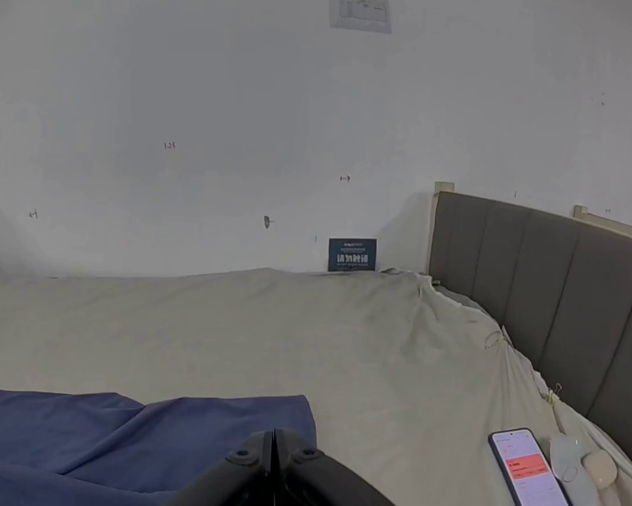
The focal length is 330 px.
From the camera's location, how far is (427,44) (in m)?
1.037

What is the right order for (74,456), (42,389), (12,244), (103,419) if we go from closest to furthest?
(74,456), (103,419), (42,389), (12,244)

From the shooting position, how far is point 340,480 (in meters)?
0.067

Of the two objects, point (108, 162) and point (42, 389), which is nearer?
point (42, 389)

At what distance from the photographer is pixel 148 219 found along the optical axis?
1076 millimetres

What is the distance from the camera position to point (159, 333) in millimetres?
649

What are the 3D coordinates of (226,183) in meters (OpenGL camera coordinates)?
(-0.304, 0.243, -1.085)

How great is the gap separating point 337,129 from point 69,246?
1111 mm

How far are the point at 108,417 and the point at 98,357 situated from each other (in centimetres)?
21.3

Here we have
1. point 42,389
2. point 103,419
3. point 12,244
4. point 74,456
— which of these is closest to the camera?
point 74,456

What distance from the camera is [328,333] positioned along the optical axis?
0.687 meters

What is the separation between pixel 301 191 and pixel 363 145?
270mm

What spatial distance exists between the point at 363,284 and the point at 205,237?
570 millimetres

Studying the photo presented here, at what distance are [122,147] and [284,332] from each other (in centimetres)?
89.3

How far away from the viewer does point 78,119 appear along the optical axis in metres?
0.949

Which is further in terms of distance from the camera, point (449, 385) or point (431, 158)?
point (431, 158)

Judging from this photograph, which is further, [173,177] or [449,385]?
[173,177]

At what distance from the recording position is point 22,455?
264 mm

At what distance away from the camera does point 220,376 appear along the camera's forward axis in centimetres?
51.7

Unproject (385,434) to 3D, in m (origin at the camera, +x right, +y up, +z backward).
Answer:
(0.104, -0.249, -0.406)

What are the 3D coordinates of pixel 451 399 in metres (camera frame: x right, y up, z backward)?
(0.226, -0.228, -0.469)

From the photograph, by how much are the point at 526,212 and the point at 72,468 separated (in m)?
0.917

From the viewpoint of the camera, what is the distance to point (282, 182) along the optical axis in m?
1.109
